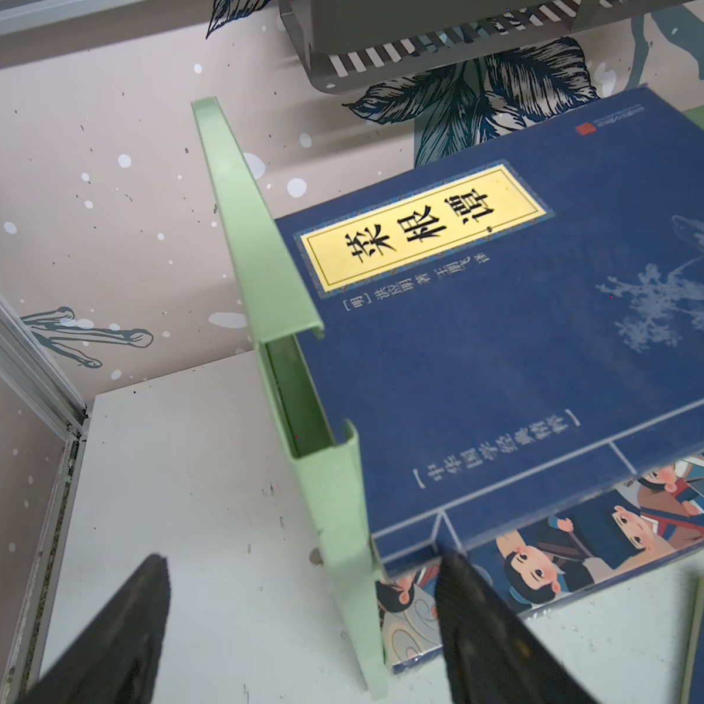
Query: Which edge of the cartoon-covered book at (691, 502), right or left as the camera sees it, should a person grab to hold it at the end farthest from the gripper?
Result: right
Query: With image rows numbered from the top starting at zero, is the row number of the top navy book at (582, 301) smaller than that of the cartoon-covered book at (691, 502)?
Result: yes
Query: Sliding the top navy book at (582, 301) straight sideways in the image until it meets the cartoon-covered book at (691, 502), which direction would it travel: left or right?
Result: right
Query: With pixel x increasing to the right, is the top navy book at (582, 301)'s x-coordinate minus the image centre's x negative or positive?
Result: positive
